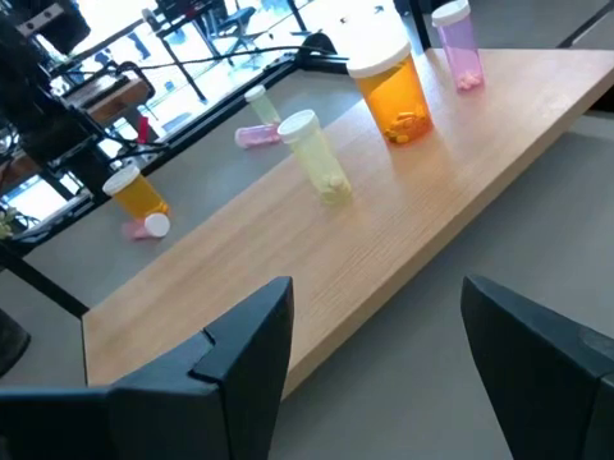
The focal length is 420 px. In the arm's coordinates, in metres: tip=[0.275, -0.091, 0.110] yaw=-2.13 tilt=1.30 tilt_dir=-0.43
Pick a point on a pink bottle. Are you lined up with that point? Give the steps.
Pink bottle: at (456, 45)
Where the gripper would land if lowered vertically: below the picture
Error right in the picture ≈ 0.063 m
Error up in the picture ≈ 0.247 m
Picture right, in the arm's axes = (cos(yaw), sin(yaw)) = (cos(-2.13), sin(-2.13)) = (-0.531, -0.848)
Picture up, in the arm's axes = (-sin(yaw), cos(yaw)) = (0.848, -0.531)
Move = error right × picture right + error up × picture up = 0.063 × (-0.531, -0.848) + 0.247 × (0.848, -0.531) = (0.176, -0.185) m
New position = tip + move = (0.275, -0.091) + (0.176, -0.185) = (0.451, -0.276) m
Distance to move = √(0.176² + (-0.185)²) = 0.255 m
Lined up (within 0.02 m)? 0.255 ≥ 0.02, so no
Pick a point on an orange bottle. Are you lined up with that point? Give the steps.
Orange bottle: at (392, 90)
Where the gripper would land if lowered vertically: below the picture
Error right in the picture ≈ 0.011 m
Error up in the picture ≈ 0.203 m
Picture right, in the arm's axes = (cos(yaw), sin(yaw)) = (cos(-2.13), sin(-2.13)) = (-0.531, -0.848)
Picture up, in the arm's axes = (-sin(yaw), cos(yaw)) = (0.848, -0.531)
Move = error right × picture right + error up × picture up = 0.011 × (-0.531, -0.848) + 0.203 × (0.848, -0.531) = (0.166, -0.117) m
New position = tip + move = (0.275, -0.091) + (0.166, -0.117) = (0.441, -0.208) m
Distance to move = √(0.166² + (-0.117)²) = 0.203 m
Lined up (within 0.02 m)? 0.203 ≥ 0.02, so no
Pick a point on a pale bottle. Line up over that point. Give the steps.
Pale bottle: at (315, 153)
Where the gripper would land if lowered vertically: below the picture
Error right in the picture ≈ -0.046 m
Error up in the picture ≈ 0.164 m
Picture right, in the arm's axes = (cos(yaw), sin(yaw)) = (cos(-2.13), sin(-2.13)) = (-0.531, -0.848)
Picture up, in the arm's axes = (-sin(yaw), cos(yaw)) = (0.848, -0.531)
Move = error right × picture right + error up × picture up = -0.046 × (-0.531, -0.848) + 0.164 × (0.848, -0.531) = (0.163, -0.048) m
New position = tip + move = (0.275, -0.091) + (0.163, -0.048) = (0.438, -0.139) m
Distance to move = √(0.163² + (-0.048)²) = 0.170 m
Lined up before the move (within 0.02 m)? 0.170 ≥ 0.02, so no
